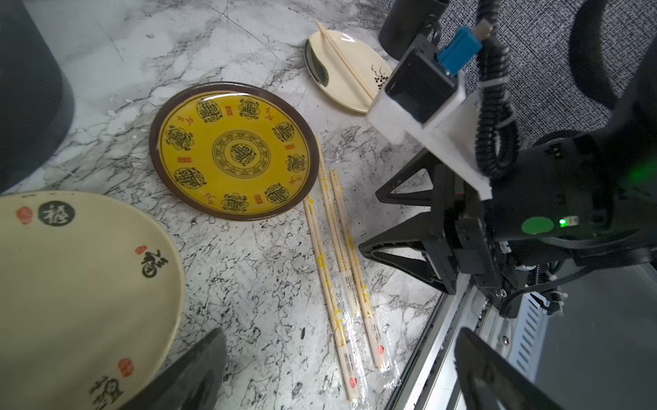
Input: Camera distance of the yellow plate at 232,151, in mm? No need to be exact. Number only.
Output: 225
